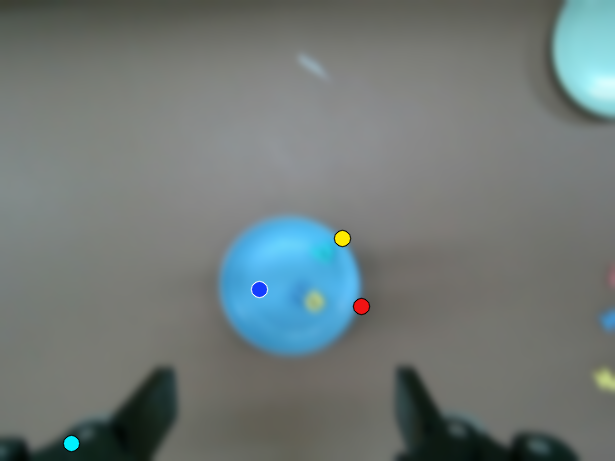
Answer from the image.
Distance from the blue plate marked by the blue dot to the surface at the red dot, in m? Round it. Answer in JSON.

{"answer_m": 0.15}

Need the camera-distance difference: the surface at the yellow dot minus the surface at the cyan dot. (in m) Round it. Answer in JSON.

{"answer_m": 0.45}

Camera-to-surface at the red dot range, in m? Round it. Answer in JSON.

{"answer_m": 0.56}

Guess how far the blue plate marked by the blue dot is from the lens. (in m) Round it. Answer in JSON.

{"answer_m": 0.55}

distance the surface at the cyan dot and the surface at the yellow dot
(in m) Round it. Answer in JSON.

{"answer_m": 0.46}

